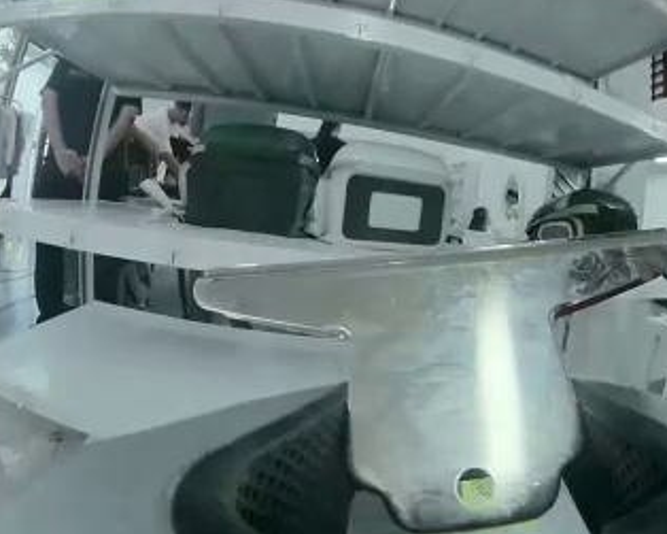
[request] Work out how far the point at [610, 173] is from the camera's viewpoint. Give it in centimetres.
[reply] Approximately 91.2 centimetres
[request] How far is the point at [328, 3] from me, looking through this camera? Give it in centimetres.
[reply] Approximately 98.7 centimetres
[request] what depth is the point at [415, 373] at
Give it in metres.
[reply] Approximately 0.083 metres
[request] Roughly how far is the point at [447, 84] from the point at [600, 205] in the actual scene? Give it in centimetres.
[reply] Approximately 60.9 centimetres
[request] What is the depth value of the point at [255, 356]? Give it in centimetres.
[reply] Approximately 104.1 centimetres
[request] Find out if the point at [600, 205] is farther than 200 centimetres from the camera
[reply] No
